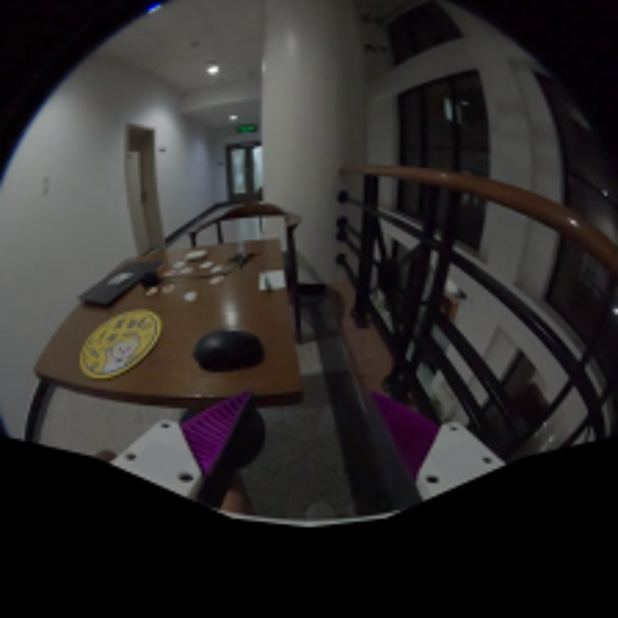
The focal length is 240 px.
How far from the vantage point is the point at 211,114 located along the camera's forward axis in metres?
3.948

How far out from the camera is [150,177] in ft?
9.517

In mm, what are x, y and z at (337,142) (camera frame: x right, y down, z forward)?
(204, -1191, 1424)

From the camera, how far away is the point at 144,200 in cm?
308.3

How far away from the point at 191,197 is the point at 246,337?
228.89 inches

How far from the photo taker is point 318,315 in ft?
6.186

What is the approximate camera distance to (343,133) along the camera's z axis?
4.588 feet

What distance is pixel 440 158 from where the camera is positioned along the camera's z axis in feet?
12.979

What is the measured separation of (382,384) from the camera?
1113mm

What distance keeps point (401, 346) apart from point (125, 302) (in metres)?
1.008

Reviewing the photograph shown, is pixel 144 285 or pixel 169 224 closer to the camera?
pixel 144 285

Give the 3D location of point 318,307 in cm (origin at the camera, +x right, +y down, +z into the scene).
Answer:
(7.5, -0.5, 198.5)

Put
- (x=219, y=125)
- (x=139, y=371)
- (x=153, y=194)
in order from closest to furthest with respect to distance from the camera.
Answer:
(x=139, y=371)
(x=153, y=194)
(x=219, y=125)

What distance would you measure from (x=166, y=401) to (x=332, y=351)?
4.273ft

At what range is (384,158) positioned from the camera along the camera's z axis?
5.038 m

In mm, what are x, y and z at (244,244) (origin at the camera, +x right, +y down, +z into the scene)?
(-253, -248, 891)

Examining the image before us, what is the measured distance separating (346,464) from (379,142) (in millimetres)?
6430

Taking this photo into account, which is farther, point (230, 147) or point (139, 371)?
point (230, 147)

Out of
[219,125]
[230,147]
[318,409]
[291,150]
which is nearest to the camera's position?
[318,409]

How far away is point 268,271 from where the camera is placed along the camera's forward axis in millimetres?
666

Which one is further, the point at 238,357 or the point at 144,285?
the point at 144,285

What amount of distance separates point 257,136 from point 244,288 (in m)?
7.541

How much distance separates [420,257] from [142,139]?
445.3 centimetres
